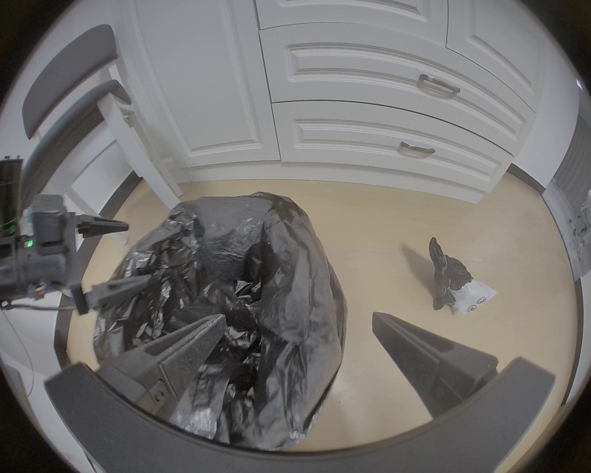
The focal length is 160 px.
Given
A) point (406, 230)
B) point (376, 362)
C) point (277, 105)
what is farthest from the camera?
point (406, 230)

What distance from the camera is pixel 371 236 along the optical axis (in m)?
0.401

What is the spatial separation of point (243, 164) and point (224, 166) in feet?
0.263

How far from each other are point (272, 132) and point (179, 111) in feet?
1.026

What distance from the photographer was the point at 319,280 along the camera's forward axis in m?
0.112

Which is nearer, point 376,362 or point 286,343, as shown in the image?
point 286,343

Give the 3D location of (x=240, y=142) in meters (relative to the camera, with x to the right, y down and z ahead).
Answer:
(-0.172, -0.294, 0.439)

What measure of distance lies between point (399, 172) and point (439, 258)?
0.312 meters

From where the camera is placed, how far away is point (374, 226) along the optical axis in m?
0.417

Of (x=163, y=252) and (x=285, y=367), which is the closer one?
(x=285, y=367)

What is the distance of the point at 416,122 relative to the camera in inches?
11.26

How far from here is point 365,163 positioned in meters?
0.432

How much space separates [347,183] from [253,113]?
0.365 m

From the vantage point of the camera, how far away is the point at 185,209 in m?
0.156

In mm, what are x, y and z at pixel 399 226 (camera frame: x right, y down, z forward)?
(299, -29, 408)

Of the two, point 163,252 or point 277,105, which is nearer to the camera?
point 163,252

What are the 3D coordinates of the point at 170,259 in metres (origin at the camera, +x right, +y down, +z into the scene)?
(-0.139, 0.025, 0.148)

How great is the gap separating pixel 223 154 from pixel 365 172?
0.474 meters

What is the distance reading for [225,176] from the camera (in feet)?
1.897

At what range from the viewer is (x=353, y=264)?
1.203 feet

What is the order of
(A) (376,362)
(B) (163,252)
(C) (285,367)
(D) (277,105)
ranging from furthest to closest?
(D) (277,105) → (A) (376,362) → (B) (163,252) → (C) (285,367)

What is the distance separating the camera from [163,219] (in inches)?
20.29

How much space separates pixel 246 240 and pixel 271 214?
3.4cm
